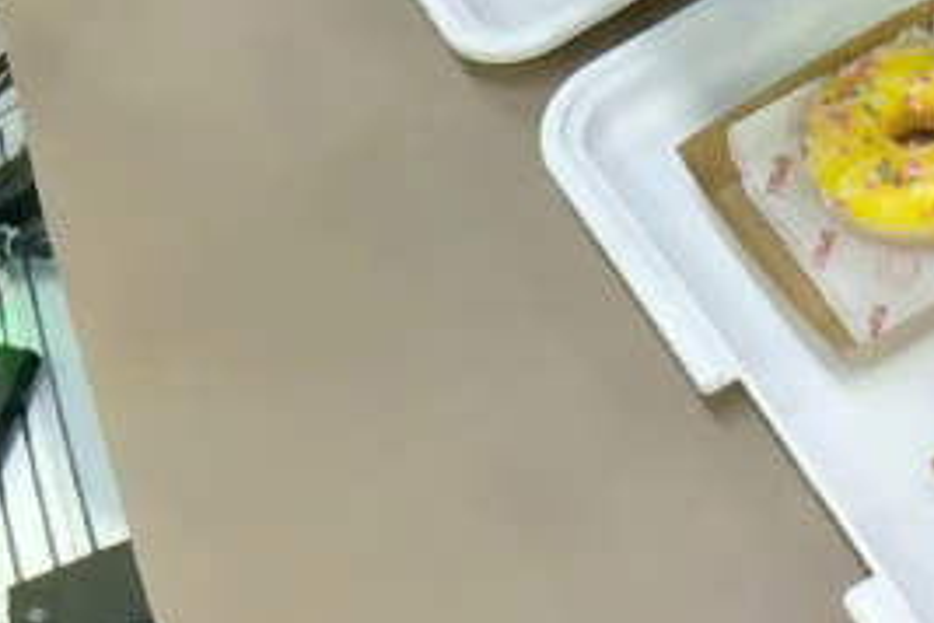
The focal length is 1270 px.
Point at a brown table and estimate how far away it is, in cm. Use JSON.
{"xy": [397, 365], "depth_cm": 56.8}
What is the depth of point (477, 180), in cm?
60.5
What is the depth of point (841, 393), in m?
0.486
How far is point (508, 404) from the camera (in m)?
0.538
